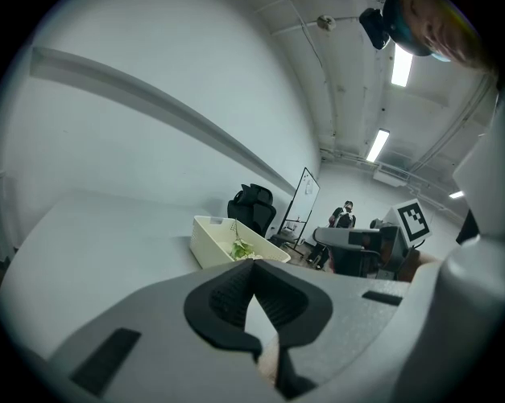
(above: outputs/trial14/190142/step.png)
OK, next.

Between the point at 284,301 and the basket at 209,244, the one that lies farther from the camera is the basket at 209,244.
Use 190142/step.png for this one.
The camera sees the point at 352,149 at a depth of 288 cm.
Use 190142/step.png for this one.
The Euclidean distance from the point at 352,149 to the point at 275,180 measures 298 cm.
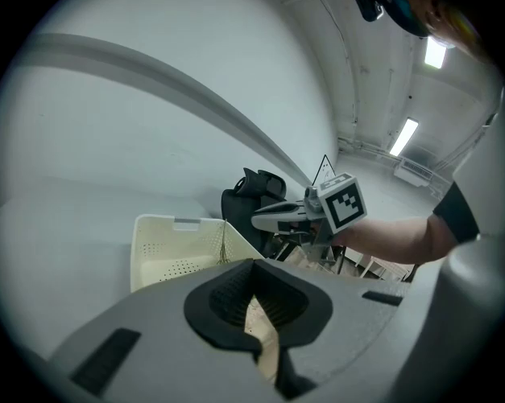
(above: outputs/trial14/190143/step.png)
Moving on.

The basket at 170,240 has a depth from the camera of 28 cm.
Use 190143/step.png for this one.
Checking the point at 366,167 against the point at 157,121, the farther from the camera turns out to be the point at 366,167.
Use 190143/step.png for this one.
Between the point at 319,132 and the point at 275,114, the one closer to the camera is the point at 275,114.
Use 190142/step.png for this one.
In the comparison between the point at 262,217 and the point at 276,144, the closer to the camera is the point at 262,217.
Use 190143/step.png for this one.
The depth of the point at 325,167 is 154 cm.
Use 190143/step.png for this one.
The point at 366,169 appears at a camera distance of 303 cm.
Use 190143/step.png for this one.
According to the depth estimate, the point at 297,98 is 116 cm from the camera.
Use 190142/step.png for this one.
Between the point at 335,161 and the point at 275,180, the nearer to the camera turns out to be the point at 275,180.
